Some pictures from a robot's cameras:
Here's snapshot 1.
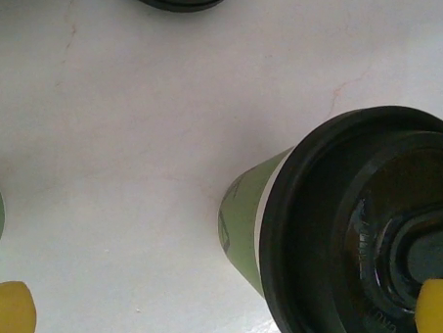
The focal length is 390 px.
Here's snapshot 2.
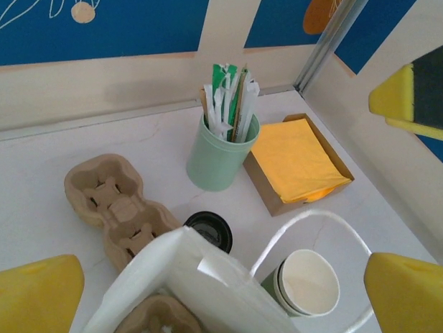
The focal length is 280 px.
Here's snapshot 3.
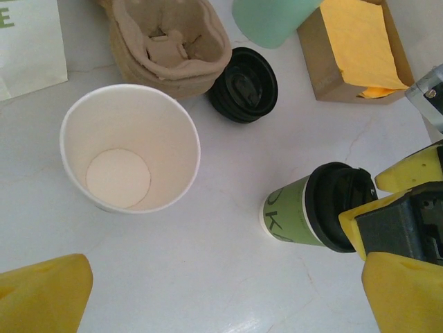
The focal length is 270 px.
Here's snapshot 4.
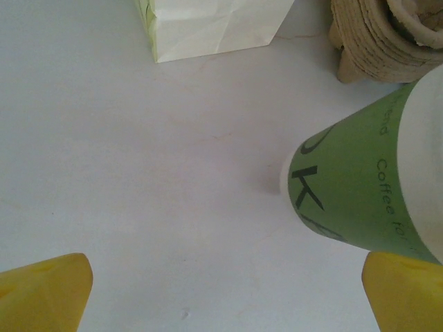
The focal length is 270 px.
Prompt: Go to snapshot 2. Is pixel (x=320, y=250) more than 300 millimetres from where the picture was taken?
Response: Yes

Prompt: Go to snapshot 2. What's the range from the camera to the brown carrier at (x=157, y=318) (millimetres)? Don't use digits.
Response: Four hundred thirteen millimetres

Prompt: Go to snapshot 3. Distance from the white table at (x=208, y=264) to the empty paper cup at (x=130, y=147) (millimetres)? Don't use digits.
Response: One hundred fifty-three millimetres

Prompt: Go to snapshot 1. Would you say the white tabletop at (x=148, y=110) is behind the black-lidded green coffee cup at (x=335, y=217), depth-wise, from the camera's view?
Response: Yes

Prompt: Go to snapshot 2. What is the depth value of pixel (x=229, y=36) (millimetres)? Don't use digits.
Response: Six hundred thirty-three millimetres

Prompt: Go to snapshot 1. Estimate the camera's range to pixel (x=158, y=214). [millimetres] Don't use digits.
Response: Two hundred fourteen millimetres

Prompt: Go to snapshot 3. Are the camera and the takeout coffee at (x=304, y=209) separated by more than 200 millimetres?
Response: Yes

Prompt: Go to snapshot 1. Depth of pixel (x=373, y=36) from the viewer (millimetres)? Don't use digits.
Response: Two hundred sixty millimetres

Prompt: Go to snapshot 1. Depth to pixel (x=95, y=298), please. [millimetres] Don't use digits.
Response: Two hundred three millimetres

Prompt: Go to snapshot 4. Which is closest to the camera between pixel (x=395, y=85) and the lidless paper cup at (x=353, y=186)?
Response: The lidless paper cup at (x=353, y=186)

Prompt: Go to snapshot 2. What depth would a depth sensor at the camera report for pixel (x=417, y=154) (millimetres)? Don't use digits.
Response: Six hundred seventy-eight millimetres

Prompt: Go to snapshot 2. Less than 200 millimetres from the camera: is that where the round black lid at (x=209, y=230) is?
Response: No

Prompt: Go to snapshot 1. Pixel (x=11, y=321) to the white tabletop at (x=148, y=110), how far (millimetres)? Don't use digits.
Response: One hundred forty-seven millimetres

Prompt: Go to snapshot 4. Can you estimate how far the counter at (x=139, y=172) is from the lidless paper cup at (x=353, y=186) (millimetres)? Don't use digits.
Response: One hundred fifty-one millimetres

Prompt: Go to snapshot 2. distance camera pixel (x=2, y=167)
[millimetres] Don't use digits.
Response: Four hundred eighty-nine millimetres

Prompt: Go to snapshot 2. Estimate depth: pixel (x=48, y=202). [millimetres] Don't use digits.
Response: Four hundred seventy-eight millimetres

